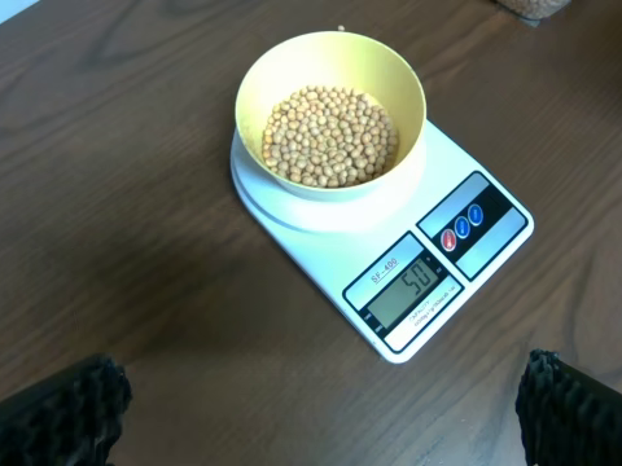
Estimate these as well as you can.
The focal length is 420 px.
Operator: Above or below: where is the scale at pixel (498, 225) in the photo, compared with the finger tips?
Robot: In the photo, the scale at pixel (498, 225) is above the finger tips.
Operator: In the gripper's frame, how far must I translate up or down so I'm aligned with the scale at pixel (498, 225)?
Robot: The gripper should go 5.6 centimeters down.
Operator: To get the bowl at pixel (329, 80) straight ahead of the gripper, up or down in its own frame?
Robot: Move the gripper up.
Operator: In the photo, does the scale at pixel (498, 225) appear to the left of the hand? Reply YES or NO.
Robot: NO.
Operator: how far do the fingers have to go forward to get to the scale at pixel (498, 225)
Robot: That'd be 20.4 centimeters.
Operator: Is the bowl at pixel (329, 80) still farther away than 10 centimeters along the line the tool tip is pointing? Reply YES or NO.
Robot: YES.
